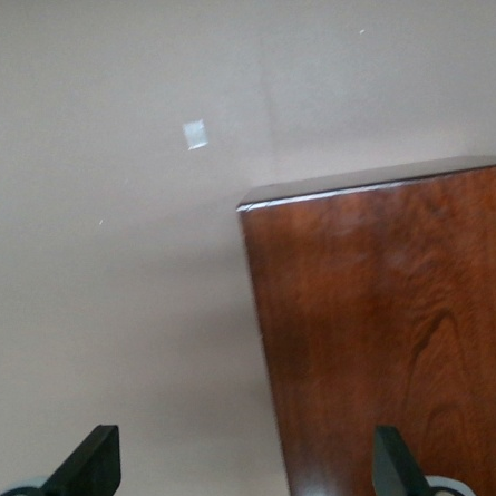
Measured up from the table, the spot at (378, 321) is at 21.0 cm.
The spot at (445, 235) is 21.0 cm above the table.
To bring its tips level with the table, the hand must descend 40.8 cm.
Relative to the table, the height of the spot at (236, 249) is 0.0 cm.
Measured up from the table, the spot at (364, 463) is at 20.9 cm.
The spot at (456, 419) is 21.0 cm above the table.
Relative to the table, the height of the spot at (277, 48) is 0.0 cm.
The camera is 55.1 cm above the table.
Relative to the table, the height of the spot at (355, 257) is 21.0 cm.
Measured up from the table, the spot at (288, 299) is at 21.0 cm.
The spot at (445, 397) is 21.1 cm above the table.
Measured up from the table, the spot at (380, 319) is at 21.0 cm.
